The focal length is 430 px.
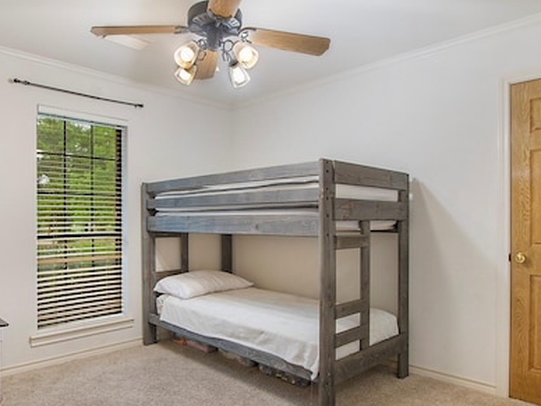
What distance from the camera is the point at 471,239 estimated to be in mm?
3133

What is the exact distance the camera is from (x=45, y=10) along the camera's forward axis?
8.35ft

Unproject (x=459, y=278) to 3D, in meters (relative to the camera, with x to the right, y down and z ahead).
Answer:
(1.32, 0.54, 3.18)

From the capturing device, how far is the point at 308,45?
2.46m

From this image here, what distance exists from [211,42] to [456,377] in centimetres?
280

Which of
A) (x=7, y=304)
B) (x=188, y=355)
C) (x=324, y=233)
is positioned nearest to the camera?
(x=324, y=233)

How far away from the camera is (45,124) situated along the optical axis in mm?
3354

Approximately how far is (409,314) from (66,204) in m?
2.90

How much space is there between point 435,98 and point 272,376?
2.37 metres

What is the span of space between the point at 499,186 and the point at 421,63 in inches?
42.4

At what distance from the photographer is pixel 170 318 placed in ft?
11.8

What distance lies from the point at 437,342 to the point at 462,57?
204cm

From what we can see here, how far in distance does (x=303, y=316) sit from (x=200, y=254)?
168cm

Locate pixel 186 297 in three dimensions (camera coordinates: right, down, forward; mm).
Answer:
(-736, 821, 3600)

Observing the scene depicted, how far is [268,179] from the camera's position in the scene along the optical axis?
287 centimetres

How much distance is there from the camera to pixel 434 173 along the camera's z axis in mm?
3320

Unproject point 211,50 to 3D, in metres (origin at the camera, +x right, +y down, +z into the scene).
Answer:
(-0.34, -0.85, 2.45)

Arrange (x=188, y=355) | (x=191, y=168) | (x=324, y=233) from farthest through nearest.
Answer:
(x=191, y=168)
(x=188, y=355)
(x=324, y=233)

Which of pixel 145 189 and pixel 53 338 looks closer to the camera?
pixel 53 338

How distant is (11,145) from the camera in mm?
3098

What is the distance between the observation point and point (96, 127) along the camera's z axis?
3.71 metres

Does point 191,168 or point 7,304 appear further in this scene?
point 191,168

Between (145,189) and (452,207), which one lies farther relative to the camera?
(145,189)
